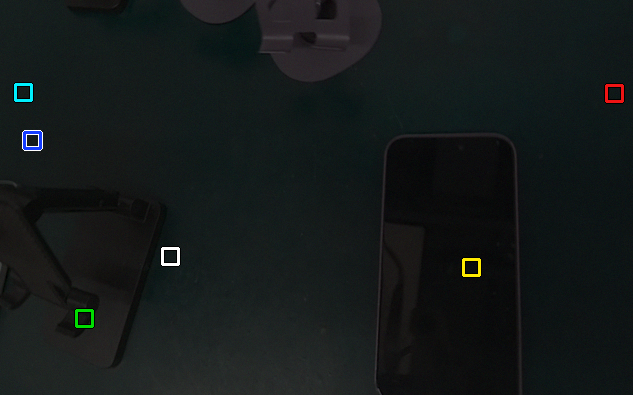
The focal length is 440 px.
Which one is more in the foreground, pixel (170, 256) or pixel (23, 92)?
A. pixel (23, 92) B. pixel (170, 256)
B
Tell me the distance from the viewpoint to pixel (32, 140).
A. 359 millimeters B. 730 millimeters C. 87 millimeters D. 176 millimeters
A
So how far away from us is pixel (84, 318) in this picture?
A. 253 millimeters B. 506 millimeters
A
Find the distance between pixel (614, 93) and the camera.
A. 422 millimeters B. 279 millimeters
B
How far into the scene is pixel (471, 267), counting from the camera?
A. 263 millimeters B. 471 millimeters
A
